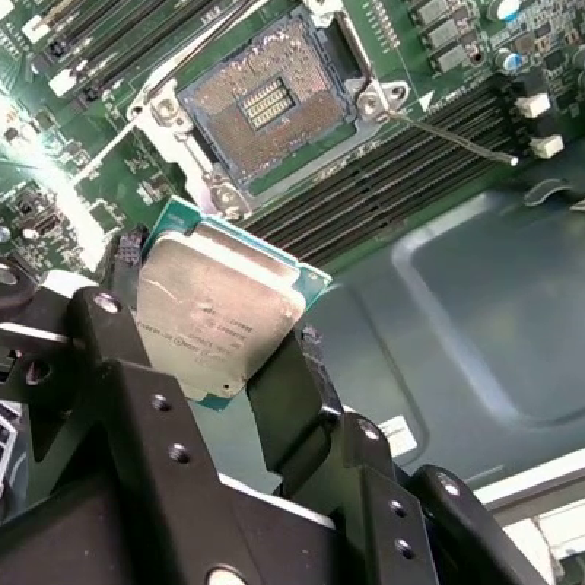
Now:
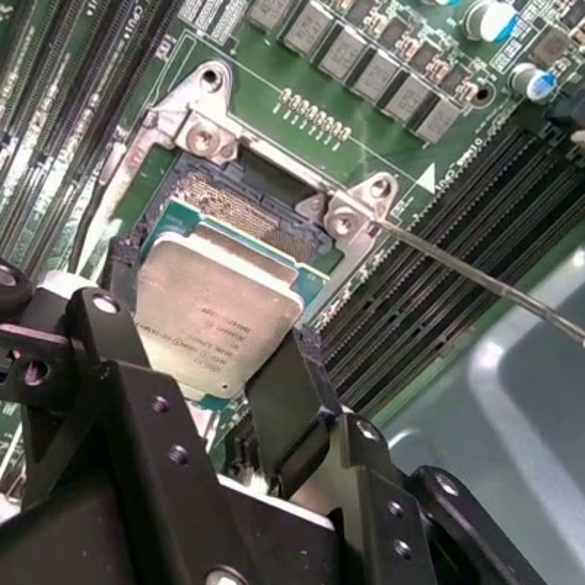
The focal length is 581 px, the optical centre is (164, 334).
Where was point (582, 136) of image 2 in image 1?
[522, 101]
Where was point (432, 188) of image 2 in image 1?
[425, 109]
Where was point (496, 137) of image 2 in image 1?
[474, 90]
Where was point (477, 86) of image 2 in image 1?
[477, 50]
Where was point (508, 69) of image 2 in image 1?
[497, 48]
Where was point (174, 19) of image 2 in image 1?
out of view
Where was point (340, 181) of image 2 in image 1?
[378, 76]
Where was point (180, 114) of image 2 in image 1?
out of view
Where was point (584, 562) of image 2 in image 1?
[442, 341]
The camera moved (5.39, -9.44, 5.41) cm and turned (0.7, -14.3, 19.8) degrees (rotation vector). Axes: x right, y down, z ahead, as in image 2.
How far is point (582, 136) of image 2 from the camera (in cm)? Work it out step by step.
Match in image 1: (522, 101)
Lens distortion: too large to triangulate
Estimated depth ≈ 13.9 cm
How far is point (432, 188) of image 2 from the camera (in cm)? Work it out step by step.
Match in image 1: (425, 109)
Lens distortion: small
Corrected for the turn = (425, 109) rotated by (-0.7, 14.3, -19.8) degrees = (509, -26)
Shift in y = -26 - 188 = -214 px
Pixels from centre = -26 - 334 = -360 px
Depth = (focal length * move down - pixels from centre * move ahead) / shift = (581 * (-9.44) - (-360) * 5.41) / (-214) = (-5484.64 - (-1947.6)) / (-214) = -3537.04 / (-214) = 16.5 cm
